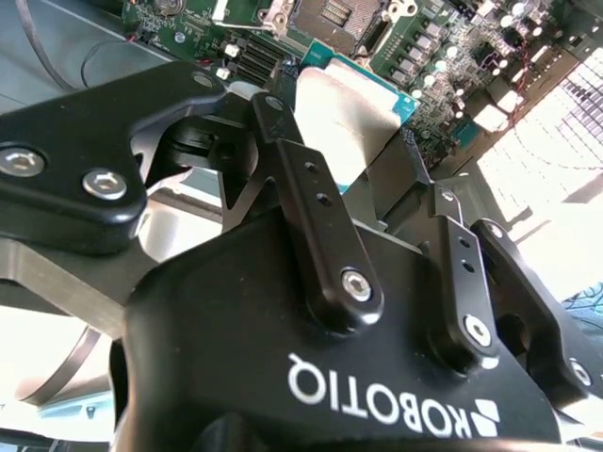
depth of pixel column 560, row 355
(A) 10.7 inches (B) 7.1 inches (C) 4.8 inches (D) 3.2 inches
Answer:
(D) 3.2 inches
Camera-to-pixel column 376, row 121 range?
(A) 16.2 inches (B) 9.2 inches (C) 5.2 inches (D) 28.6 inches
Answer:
(C) 5.2 inches
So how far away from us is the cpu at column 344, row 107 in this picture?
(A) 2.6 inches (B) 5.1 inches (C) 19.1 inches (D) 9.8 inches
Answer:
(B) 5.1 inches
